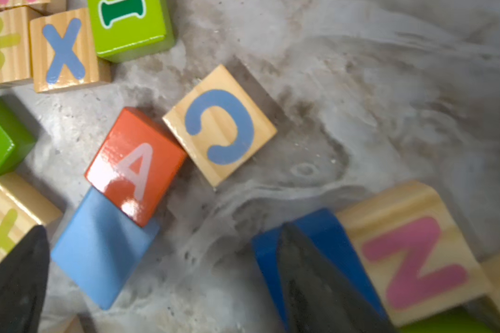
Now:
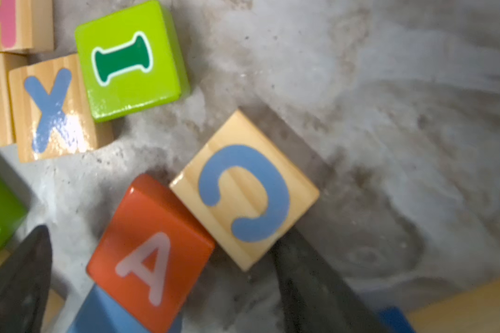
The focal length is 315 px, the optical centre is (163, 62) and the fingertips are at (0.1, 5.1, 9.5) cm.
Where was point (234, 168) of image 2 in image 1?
[213, 107]
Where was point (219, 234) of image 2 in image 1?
[197, 157]
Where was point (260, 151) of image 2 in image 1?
[235, 95]
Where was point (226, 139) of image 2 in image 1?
[210, 85]
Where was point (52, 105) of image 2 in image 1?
[64, 46]
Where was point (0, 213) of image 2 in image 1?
[15, 135]
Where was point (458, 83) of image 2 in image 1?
[376, 38]
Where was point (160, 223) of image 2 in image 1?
[146, 138]
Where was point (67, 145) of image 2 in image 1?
[74, 78]
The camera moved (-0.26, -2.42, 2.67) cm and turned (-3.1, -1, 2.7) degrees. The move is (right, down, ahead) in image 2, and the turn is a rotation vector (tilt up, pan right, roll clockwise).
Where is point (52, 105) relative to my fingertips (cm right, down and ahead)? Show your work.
Same point in image 1: (64, 46)
Lens distortion: small
Corrected for the turn = (64, 46) rotated by (3.1, 1, -2.7) degrees = (69, 34)
Disparity in y = 34 - 105 = -71 px
Pixels from centre = 34 - 62 = -28 px
Depth = (focal length * move down - pixels from centre * move ahead) / disparity = (315 * (-2.42) - (-28) * 2.67) / (-71) = (-762.3 - (-74.76)) / (-71) = -687.54 / (-71) = 9.7 cm
Right of the camera = (x - centre x) * depth / focal length = (52 - 163) * 9.7 / 315 = -3.4 cm
Down from the camera = (y - centre y) * depth / focal length = (105 - 62) * 9.7 / 315 = 1.3 cm
Offset = (right, down, depth) - fingertips = (-3.4, 1.3, 9.7) - (0.1, 5.1, 9.5) = (-3.5, -3.8, 0.2) cm
Between the fingers? no
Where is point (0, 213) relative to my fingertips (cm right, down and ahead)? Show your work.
Same point in image 1: (15, 135)
Lens distortion: small
Corrected for the turn = (15, 135) rotated by (3.1, 1, -2.7) degrees = (26, 123)
Disparity in y = 123 - 213 = -90 px
Pixels from centre = 123 - 62 = 61 px
Depth = (focal length * move down - pixels from centre * move ahead) / disparity = (315 * (-2.42) - 61 * 2.67) / (-90) = (-762.3 - 162.87) / (-90) = -925.17 / (-90) = 10.3 cm
Right of the camera: about -5.3 cm
Down from the camera: about 4.6 cm
Offset = (right, down, depth) - fingertips = (-5.3, 4.6, 10.3) - (0.1, 5.1, 9.5) = (-5.4, -0.5, 0.8) cm
Between the fingers? no
